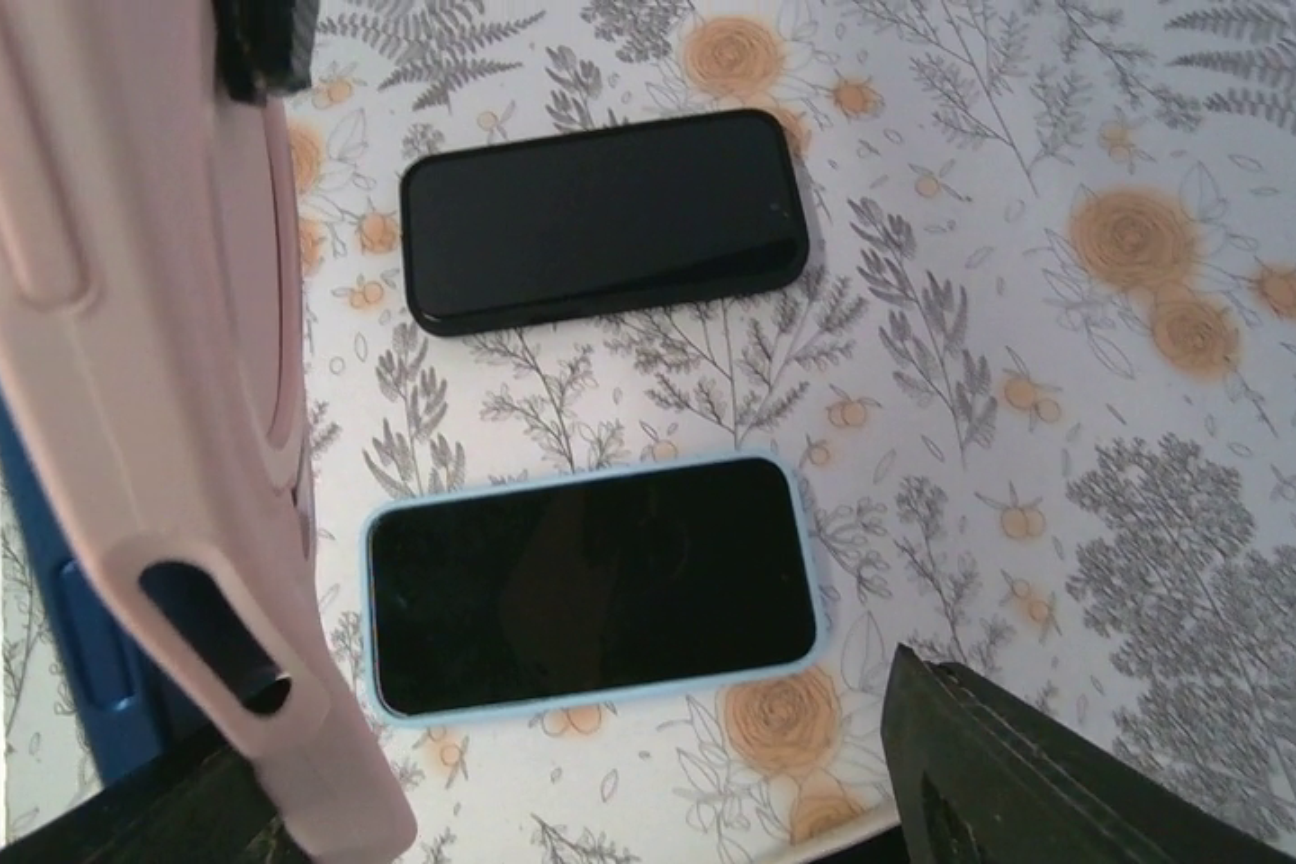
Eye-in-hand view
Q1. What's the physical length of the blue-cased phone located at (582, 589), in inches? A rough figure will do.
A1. Looks like 6 inches.

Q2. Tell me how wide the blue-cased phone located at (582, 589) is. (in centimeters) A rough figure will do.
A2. It's about 7 centimeters across.

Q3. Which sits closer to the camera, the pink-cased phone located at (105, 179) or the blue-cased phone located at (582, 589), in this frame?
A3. The pink-cased phone, I think.

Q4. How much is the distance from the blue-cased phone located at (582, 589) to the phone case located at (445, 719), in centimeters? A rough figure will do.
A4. approx 6 centimeters

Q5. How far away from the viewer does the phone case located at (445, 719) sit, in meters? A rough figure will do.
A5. Maybe 0.25 meters.

